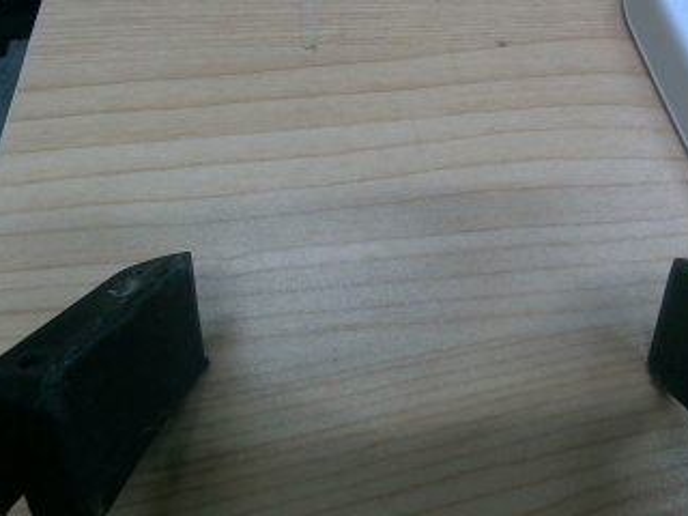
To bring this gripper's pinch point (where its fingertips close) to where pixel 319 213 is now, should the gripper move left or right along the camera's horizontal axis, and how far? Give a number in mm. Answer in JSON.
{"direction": "left", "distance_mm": 25}

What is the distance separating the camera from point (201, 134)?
0.124 meters

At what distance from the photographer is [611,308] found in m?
0.097

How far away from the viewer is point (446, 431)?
0.089 m

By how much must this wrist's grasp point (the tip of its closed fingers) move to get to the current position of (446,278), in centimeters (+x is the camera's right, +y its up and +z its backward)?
(0.4, 0.3, 1.0)

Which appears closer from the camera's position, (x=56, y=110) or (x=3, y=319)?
(x=3, y=319)

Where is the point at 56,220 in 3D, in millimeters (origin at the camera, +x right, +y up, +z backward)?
(-68, 9, -116)

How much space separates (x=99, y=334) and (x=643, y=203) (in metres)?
0.115

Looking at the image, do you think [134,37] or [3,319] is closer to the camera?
[3,319]

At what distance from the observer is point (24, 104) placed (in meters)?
0.132

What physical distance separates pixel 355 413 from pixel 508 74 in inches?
3.90

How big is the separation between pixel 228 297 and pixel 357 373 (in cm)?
3.3

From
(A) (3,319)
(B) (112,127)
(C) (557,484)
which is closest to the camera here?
(C) (557,484)

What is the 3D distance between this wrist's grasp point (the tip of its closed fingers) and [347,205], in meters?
0.027

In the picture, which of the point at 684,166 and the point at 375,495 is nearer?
the point at 375,495

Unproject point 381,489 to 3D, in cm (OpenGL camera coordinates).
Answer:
(0.7, -4.3, -8.6)

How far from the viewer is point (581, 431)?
0.286ft

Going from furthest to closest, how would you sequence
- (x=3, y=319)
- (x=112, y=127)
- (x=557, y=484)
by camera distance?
1. (x=112, y=127)
2. (x=3, y=319)
3. (x=557, y=484)

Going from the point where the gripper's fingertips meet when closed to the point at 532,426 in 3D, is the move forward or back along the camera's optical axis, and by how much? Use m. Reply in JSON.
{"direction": "back", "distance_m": 0.024}

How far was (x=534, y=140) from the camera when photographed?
0.116 meters

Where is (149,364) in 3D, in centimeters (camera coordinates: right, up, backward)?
(-2.9, -1.6, -7.3)

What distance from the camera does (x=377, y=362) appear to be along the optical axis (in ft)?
0.316

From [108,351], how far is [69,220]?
2.53 inches

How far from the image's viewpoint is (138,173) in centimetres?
12.0

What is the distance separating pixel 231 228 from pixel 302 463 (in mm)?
54

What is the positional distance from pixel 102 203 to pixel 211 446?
2.54 inches

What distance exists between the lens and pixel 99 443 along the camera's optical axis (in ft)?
0.210
